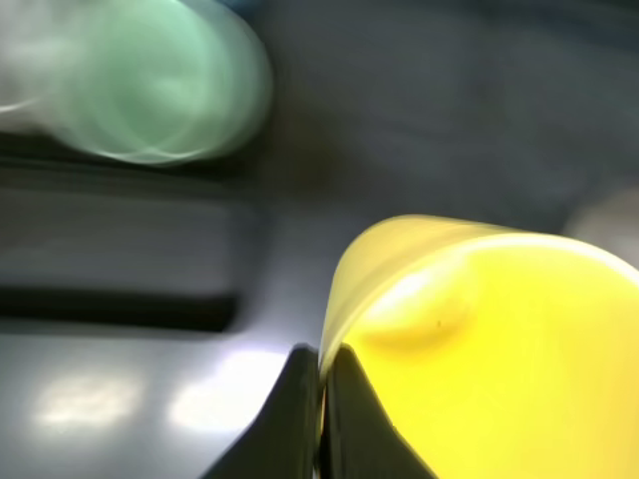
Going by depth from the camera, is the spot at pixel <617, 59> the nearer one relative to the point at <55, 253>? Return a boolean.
False

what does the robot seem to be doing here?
picking up or moving a cup

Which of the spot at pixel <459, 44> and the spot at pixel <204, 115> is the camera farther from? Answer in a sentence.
Comparing how far the spot at pixel <459, 44> and the spot at pixel <204, 115> are from the camera, the farther is the spot at pixel <459, 44>.

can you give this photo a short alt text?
blurry close-up of colorful cups and a gripper

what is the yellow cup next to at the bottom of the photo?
the yellow cup is right next to the black gripper tips.

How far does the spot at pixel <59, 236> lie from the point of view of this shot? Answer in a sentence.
The spot at pixel <59, 236> sits 268 mm from the camera.

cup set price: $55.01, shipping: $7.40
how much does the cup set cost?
the cup set costs $55.01.

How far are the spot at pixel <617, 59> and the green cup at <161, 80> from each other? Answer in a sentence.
The spot at pixel <617, 59> and the green cup at <161, 80> sit about 375 mm from each other.

